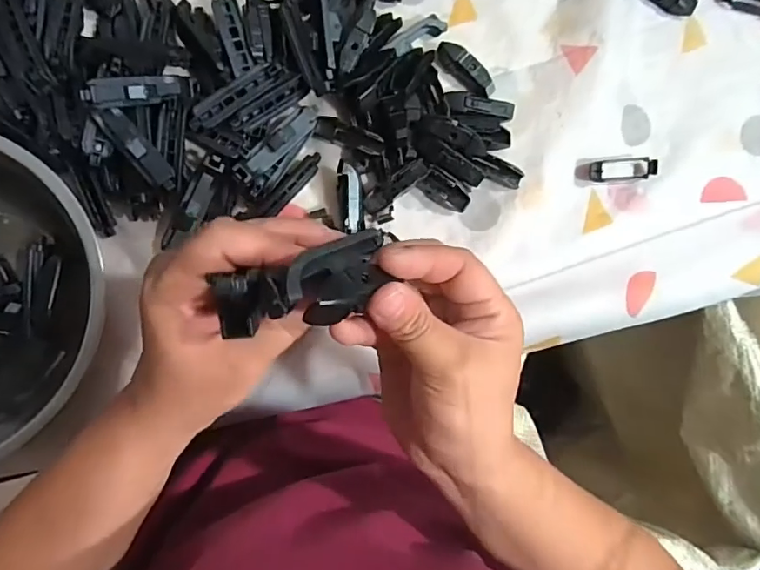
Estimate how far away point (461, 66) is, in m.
0.368
